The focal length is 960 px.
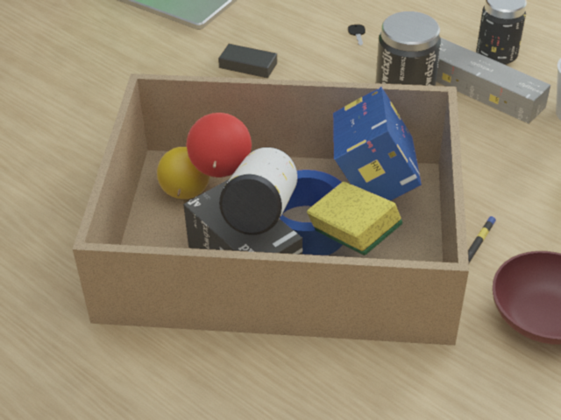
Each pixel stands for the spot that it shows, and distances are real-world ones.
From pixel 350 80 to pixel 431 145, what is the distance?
0.207 metres

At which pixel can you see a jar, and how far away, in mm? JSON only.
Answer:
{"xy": [501, 30], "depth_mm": 1345}

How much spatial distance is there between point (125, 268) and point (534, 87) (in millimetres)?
623

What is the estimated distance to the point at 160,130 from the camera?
1241 millimetres

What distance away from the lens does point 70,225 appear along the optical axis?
117.4cm

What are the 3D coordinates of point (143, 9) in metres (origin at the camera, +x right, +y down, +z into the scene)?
(-0.215, -0.316, 1.508)

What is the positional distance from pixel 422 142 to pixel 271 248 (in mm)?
291

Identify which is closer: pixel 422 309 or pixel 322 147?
pixel 422 309

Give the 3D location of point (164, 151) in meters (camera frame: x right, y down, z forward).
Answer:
(-0.153, -0.077, 1.264)

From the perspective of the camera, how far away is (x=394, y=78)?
4.240 ft

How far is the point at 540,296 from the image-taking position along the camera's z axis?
3.533 ft

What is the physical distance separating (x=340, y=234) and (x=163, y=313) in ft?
0.689

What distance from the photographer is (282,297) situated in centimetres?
100.3

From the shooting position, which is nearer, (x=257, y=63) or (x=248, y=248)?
(x=248, y=248)

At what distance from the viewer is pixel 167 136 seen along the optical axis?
1246mm

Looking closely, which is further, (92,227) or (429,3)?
(429,3)

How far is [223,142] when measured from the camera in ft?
3.624

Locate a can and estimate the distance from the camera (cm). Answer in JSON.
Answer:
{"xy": [259, 192], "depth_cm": 98.1}

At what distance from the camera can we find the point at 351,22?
1.479 m
